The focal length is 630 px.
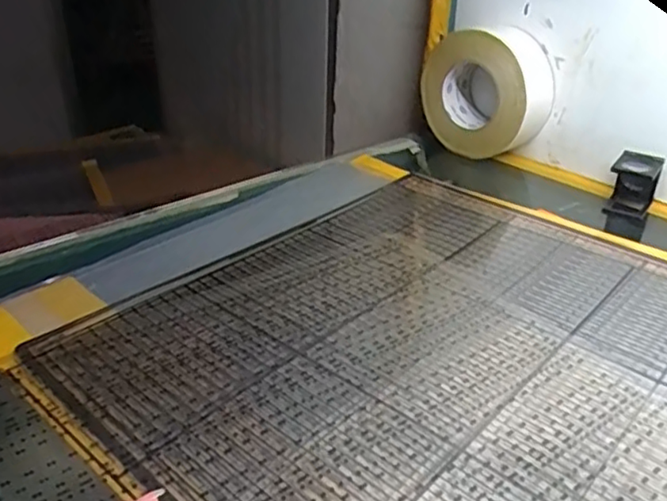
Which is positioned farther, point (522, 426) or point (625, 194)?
point (625, 194)

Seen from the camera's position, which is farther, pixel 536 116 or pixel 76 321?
pixel 536 116

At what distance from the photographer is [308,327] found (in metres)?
0.437

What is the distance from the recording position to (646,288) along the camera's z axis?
49.6cm

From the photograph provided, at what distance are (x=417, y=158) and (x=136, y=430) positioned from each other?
21.95 inches

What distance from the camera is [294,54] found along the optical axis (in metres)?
1.232

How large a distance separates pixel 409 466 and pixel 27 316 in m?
0.288

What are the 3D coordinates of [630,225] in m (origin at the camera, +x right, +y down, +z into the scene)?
(0.311, -0.026, 0.659)

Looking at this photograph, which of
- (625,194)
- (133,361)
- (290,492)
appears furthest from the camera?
(625,194)

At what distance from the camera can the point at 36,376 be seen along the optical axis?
0.389 m

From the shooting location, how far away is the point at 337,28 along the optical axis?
1024mm

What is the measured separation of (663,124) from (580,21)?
0.449ft

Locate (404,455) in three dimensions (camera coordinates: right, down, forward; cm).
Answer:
(3.8, 11.0, 33.7)

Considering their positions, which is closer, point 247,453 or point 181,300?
point 247,453

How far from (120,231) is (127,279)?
6.7cm

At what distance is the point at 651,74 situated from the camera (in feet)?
2.061

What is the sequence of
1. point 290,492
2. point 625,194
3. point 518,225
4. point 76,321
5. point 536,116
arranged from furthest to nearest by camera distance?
point 536,116, point 625,194, point 518,225, point 76,321, point 290,492

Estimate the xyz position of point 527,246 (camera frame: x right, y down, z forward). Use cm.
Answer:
(17.2, -0.3, 55.6)

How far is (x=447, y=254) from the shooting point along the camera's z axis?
539mm

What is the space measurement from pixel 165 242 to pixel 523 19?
46.5 centimetres

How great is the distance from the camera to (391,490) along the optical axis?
31.7 cm

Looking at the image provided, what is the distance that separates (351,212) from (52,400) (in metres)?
0.320

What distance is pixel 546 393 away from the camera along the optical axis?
384mm
